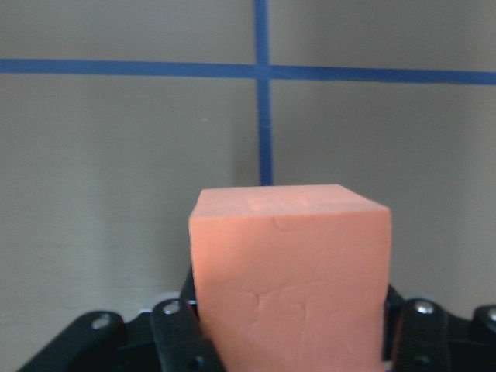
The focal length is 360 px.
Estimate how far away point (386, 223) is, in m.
0.11
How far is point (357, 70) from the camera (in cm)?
26.5
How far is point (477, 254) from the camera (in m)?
0.29
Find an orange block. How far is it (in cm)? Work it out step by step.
Location: (290, 259)
Edge pixels: (194, 278), (387, 278)
Span in pixels = 387 - 194 = 193 px
True span ≈ 6.0 cm
Distance from the camera = focal length · true span / span in pixels = 360 · 6.0 / 193 = 11.2 cm
